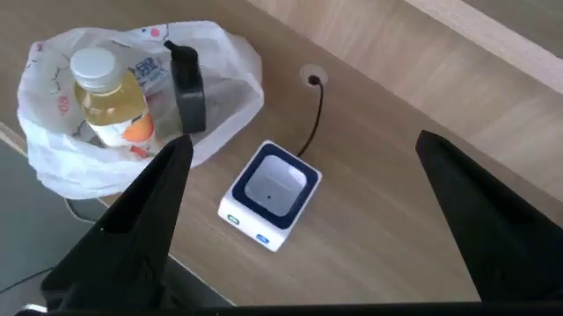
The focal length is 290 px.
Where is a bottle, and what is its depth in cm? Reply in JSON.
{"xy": [108, 92], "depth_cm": 28.0}
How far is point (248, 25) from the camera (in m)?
0.614
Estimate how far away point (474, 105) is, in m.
0.493
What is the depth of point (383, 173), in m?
0.507
